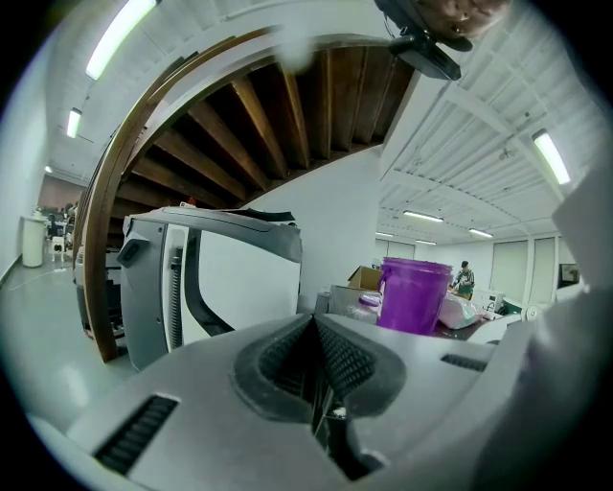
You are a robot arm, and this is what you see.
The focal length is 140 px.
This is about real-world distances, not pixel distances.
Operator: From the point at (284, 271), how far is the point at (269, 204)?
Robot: Around 140.4 cm, point to point.
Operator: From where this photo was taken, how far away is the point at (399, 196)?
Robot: That's 294.6 cm.
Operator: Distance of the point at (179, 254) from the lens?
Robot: I'd say 28.9 cm.
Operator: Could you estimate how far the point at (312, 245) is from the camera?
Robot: It's roughly 165.2 cm from the lens.
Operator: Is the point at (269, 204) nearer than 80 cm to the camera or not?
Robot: no
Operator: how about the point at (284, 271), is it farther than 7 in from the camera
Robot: yes
